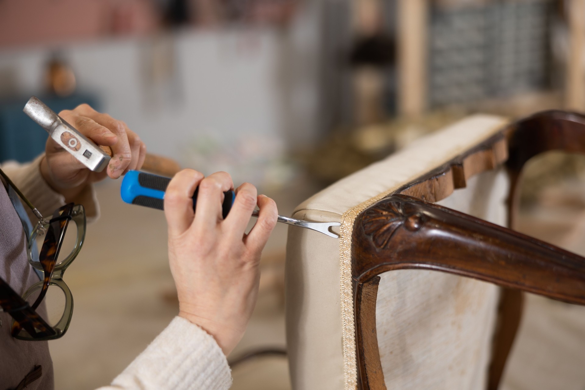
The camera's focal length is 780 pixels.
What depth does the camera see the chrome tool shaft at (millimeters)? No need to be exact.
Approx. 692 mm.

What's the length of the vector from the surface at <543, 135> to the hammer metal head located at <66, 135> (millimeters)? No need to be exact.
Approx. 528 mm.

Estimate the camera's range to the hammer metal head. Report lengths in millimeters. No need to be exact.
Approx. 705 mm.

How far is the tortoiseshell eyeglass frame located at <52, 265> from me, looking through this camera (millimeters)? No need to be exact.
Approx. 711 mm.

